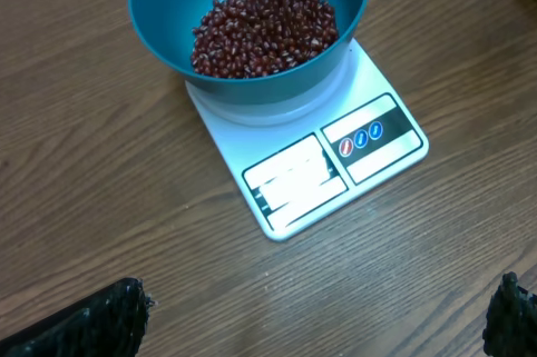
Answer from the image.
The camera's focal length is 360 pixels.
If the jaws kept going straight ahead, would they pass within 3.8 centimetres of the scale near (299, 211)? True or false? false
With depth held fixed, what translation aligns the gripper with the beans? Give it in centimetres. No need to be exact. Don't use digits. five centimetres to the left / five centimetres up
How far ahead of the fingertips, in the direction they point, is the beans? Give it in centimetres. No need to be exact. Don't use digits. twenty-four centimetres
